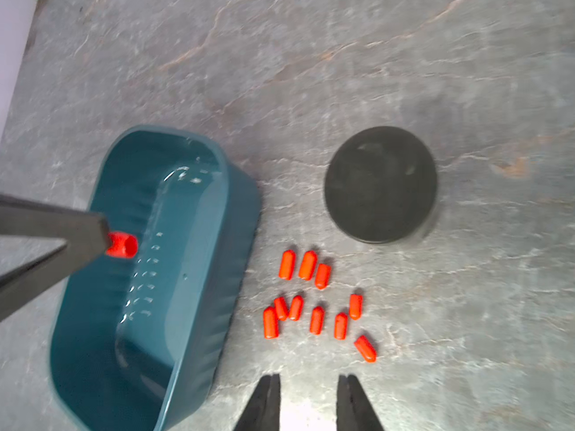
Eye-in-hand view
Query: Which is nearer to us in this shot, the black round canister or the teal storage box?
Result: the black round canister
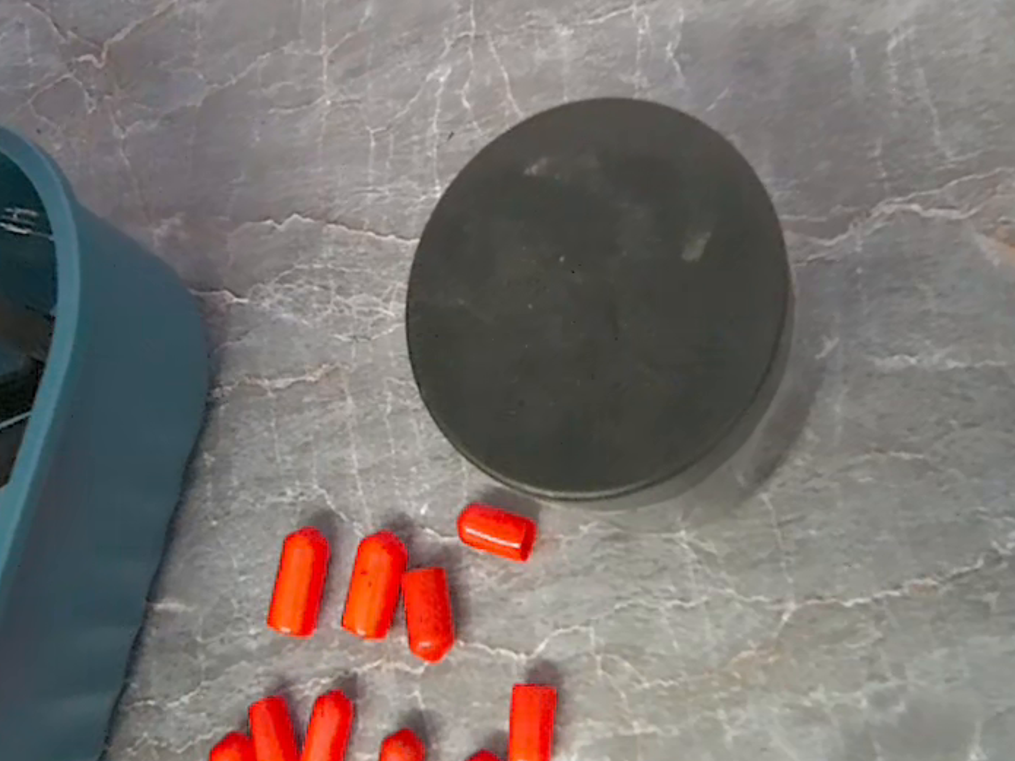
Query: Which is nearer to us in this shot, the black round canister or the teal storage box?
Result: the black round canister
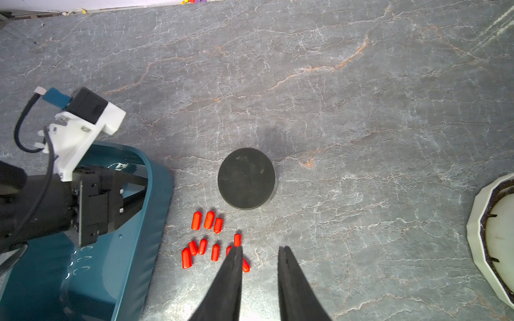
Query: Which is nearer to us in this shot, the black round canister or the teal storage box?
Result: the black round canister
